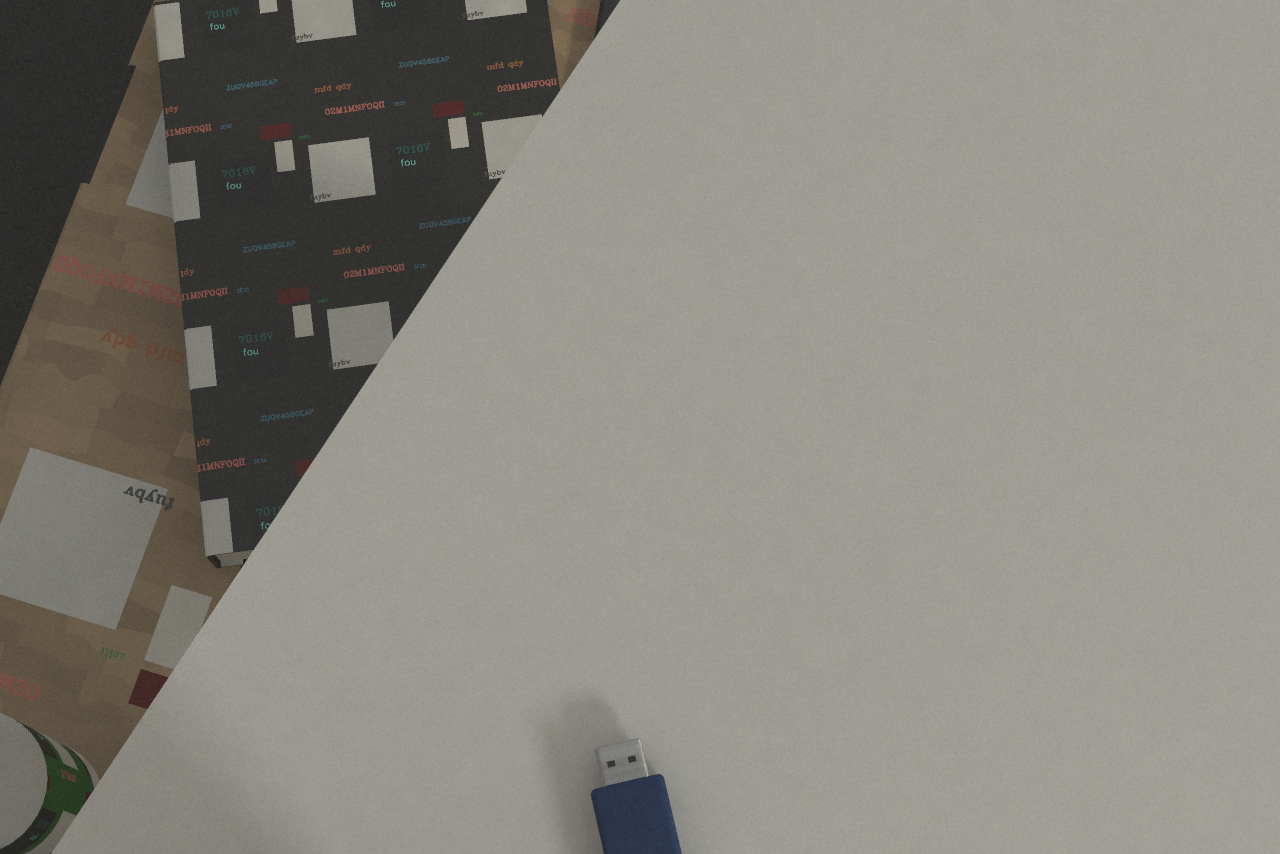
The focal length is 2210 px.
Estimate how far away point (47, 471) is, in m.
0.899
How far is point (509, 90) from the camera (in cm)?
91.8
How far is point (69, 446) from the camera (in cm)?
90.2
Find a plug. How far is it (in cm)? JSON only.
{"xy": [632, 803], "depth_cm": 37.5}
